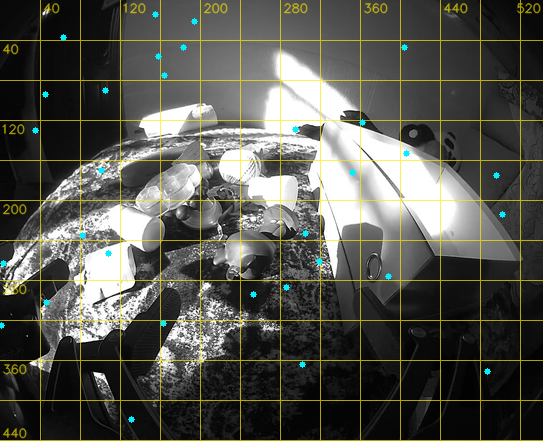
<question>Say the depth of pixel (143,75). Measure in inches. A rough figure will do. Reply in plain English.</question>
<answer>Approximately 21 inches.</answer>
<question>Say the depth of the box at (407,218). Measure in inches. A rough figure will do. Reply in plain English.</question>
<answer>That's 5 inches.</answer>
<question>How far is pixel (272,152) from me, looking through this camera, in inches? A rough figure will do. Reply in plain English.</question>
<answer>About 18 inches from the camera.</answer>
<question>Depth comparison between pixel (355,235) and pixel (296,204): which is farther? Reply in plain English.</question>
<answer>Pixel (296,204) is further away.</answer>
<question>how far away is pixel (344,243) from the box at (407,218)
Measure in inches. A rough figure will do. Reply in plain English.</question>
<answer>I'd say 4 inches.</answer>
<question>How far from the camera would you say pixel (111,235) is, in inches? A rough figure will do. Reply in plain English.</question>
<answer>Its depth is about 9 inches.</answer>
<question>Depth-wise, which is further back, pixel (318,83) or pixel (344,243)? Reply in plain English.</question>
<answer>Pixel (318,83) is further.</answer>
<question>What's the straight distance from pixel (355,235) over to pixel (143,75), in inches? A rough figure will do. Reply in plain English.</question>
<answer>Roughly 36 inches in a straight line.</answer>
